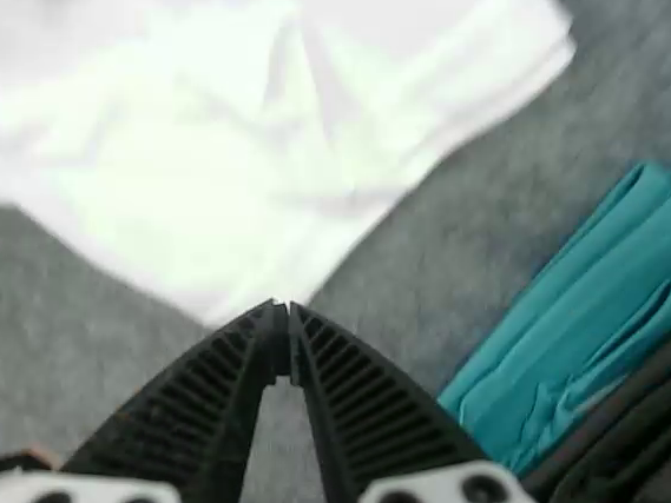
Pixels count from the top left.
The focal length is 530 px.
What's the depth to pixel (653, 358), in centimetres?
~18.8 centimetres
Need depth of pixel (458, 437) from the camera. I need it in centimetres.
~9.0 centimetres
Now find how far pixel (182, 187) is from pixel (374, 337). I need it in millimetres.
~93 millimetres
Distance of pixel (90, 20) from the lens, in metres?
~0.158 metres
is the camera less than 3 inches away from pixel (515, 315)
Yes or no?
no
